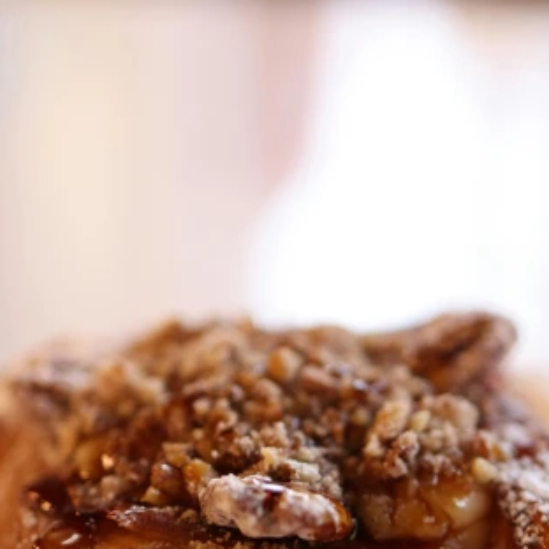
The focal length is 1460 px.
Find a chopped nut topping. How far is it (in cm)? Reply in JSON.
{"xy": [289, 428], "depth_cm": 21.3}
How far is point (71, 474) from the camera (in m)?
0.215
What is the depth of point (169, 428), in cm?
21.4
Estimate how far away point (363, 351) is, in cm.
23.3
